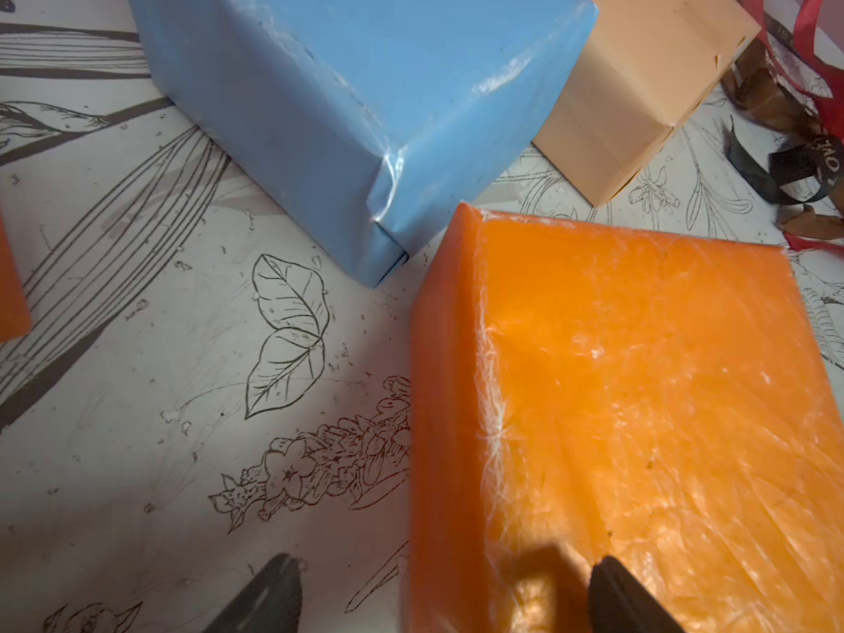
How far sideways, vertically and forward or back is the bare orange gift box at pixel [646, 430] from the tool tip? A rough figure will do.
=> 56 millimetres to the right, 15 millimetres up and 32 millimetres forward.
